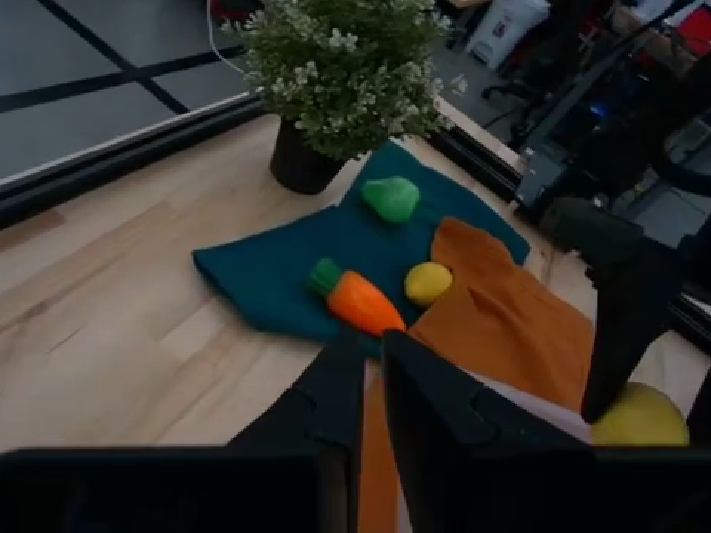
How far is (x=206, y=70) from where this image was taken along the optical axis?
2.36 m

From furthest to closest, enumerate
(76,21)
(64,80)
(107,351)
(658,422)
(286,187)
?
(76,21), (64,80), (286,187), (107,351), (658,422)

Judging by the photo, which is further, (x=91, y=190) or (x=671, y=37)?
(x=671, y=37)

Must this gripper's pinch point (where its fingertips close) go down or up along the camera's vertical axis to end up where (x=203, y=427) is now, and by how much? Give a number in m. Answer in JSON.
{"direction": "down", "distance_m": 0.082}

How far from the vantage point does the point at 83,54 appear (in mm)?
1962

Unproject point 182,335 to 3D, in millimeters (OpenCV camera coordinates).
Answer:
(-122, 48, 330)

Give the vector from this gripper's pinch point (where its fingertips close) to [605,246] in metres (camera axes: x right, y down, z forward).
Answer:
(0.109, -0.029, 0.113)

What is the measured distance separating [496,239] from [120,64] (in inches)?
82.87

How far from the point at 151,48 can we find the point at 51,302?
237.1 centimetres

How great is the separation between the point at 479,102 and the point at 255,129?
11.002 feet

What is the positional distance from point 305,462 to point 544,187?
0.76 metres

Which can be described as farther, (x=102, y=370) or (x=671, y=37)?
(x=671, y=37)

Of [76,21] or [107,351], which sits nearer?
[107,351]

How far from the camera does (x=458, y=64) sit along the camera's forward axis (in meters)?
3.95

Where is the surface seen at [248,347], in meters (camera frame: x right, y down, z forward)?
(-0.079, 0.059, 0.348)

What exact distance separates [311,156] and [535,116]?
339.6 cm

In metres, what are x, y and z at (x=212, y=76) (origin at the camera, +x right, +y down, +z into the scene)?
(-0.712, -0.944, 2.343)

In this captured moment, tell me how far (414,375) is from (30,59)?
228.5 centimetres

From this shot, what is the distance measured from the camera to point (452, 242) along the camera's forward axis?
1.776 feet

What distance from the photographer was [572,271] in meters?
0.66

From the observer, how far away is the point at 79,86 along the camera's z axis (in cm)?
182.0

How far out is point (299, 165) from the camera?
473 mm

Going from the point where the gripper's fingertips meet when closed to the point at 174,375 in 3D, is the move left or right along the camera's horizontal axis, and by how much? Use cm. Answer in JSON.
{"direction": "left", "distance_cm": 12.4}

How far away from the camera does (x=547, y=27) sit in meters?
3.73

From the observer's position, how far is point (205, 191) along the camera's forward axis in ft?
1.42

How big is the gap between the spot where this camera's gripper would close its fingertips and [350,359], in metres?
0.02

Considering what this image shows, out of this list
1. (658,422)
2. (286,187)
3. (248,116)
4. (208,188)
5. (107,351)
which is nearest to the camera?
(658,422)
